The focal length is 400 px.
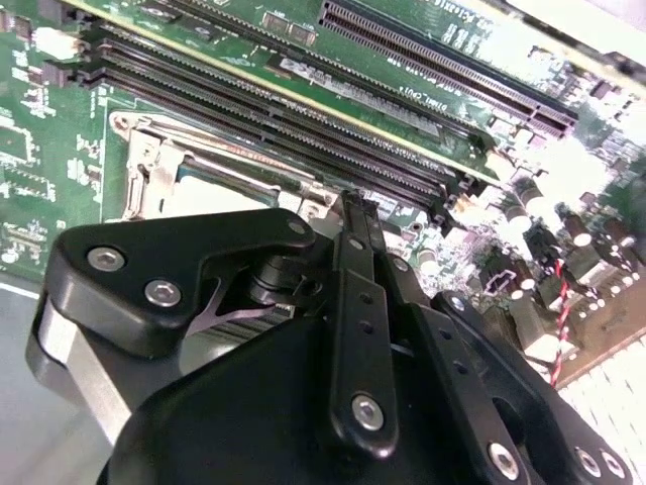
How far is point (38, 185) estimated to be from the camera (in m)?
0.18

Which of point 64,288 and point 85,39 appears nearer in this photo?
point 64,288

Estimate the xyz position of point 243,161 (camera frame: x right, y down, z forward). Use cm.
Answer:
(-3.1, -3.1, 15.7)

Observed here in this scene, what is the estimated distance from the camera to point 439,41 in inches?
4.97

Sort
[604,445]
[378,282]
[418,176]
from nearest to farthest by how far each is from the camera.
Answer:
[604,445] → [378,282] → [418,176]

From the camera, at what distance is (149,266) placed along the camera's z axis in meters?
0.08

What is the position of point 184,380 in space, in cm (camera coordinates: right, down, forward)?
(-2.2, 2.3, 6.5)

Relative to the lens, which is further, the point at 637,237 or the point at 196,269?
the point at 637,237

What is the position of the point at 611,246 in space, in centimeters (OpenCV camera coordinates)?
(11.7, 0.3, 16.0)

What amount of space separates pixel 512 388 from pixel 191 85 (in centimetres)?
13.6

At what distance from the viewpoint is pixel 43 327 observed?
0.08 meters

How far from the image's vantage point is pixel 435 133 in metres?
0.12

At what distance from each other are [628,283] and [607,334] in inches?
0.88

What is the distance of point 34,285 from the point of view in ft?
0.72

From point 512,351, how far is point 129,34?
154 mm

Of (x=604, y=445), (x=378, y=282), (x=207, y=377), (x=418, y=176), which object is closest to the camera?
(x=207, y=377)

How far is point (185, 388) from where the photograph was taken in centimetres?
6.3

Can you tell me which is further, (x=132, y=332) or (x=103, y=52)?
(x=103, y=52)

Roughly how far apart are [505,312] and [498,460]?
14.2 cm

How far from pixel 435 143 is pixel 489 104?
3.2 cm

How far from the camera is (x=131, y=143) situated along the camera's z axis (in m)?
0.15

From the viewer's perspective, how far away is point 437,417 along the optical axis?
7.6 cm

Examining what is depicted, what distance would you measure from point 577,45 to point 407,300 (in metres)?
0.07
